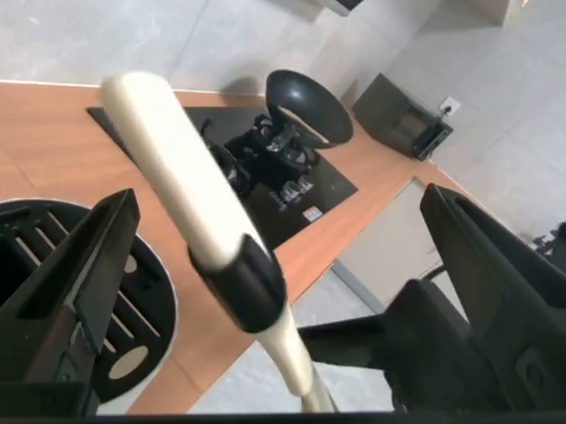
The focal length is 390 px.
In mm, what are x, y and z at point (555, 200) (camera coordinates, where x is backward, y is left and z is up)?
(-1784, -1224, 50)

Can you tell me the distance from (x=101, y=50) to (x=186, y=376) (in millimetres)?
612

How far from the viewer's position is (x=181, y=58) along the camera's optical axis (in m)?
0.865

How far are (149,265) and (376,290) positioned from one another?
6.650ft

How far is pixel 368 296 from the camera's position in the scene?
2.185 metres

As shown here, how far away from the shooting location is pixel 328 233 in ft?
2.827

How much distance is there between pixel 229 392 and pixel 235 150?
3.139 ft

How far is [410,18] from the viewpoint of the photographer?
5.622 feet

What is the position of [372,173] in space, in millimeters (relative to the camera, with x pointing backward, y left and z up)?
(-1355, -307, 134)

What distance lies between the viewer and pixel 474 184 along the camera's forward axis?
1.918 metres

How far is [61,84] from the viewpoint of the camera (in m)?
0.669

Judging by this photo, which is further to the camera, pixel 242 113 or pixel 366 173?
pixel 366 173

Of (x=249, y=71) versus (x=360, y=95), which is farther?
(x=360, y=95)

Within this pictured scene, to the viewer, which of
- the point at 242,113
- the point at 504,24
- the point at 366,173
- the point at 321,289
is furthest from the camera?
the point at 321,289

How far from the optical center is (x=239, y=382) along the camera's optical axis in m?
1.421

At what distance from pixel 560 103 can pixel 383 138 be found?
758mm

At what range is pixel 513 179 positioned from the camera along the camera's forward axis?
6.041 feet

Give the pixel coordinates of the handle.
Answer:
(186,190)
